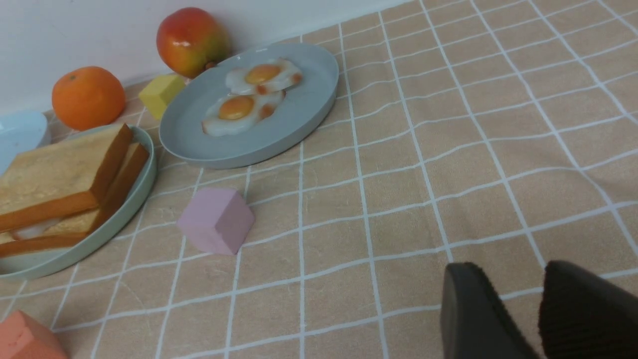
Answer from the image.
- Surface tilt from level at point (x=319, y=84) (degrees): 11 deg
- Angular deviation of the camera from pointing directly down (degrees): 49 deg
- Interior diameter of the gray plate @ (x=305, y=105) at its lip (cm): 17.0 centimetres
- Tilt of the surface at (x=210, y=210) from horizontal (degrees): 1 deg
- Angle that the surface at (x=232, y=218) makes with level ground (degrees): 90 deg
